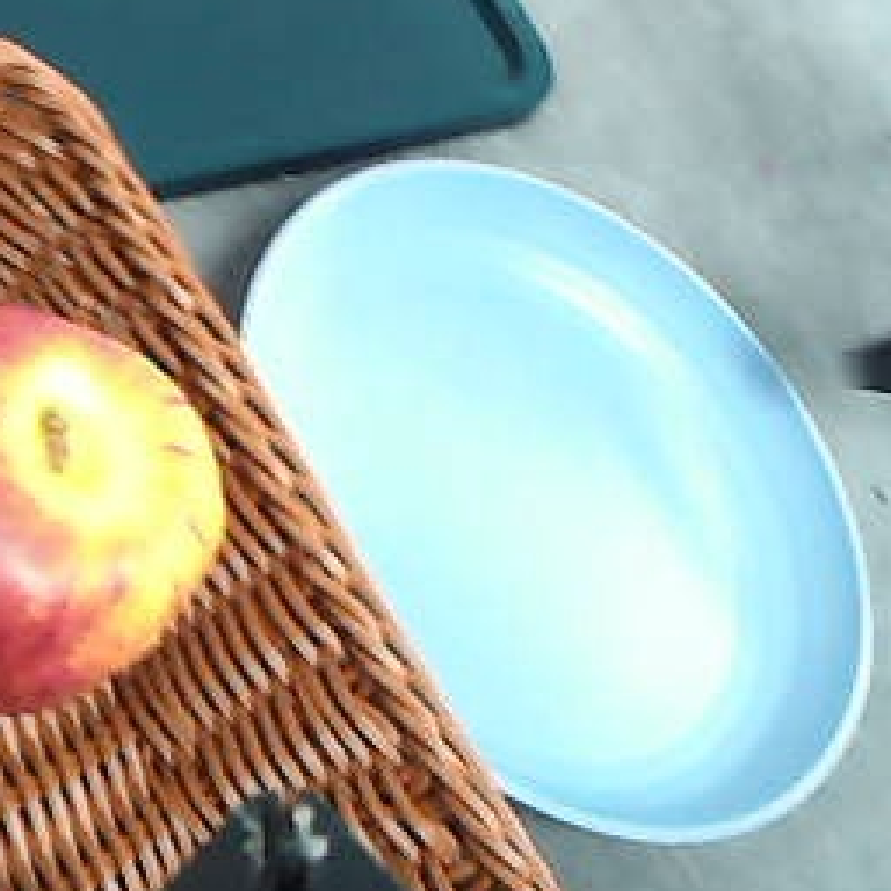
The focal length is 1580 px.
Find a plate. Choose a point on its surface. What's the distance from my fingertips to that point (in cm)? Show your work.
Where the fingertips would meet: at (283, 847), depth ~ 13.3 cm
Plate: at (579, 475), depth ~ 45.6 cm
Forward = object depth - fingertip depth = 45.6 - 13.3 = 32.3 cm
Right of the fingertips ~ 8.5 cm
Down from the fingertips ~ -4.2 cm
Straight-line distance = sqrt(forward**2 + right**2 + down**2) = sqrt(32.3**2 + 8.5**2 + (-4.2)**2) = 33.7 cm
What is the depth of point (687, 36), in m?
0.592
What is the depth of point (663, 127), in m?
0.557
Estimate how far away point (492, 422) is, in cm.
44.7
